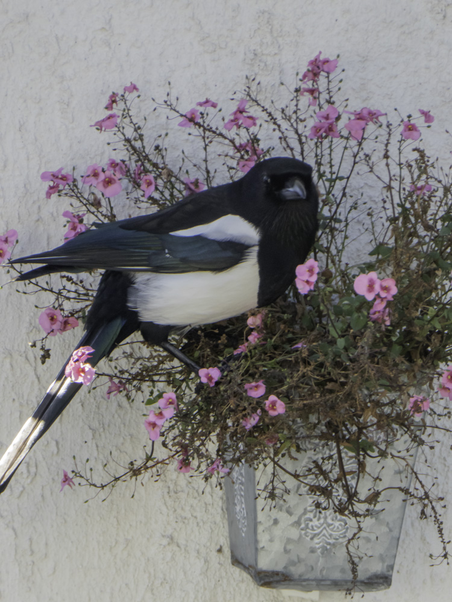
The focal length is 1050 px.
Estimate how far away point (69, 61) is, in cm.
94.4
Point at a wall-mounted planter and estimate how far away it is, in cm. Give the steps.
Position in the image: (315, 531)
Edges: (230, 533), (400, 528)
Size in the image = sqrt((400 - 230)^2 + (533 - 528)^2) = 170 px
True size: about 13.5 cm
Depth = focal length * true size / size in the image = 1050 * 13.5 / 170 = 83.4 cm
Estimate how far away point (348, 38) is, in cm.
94.8
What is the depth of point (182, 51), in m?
0.947
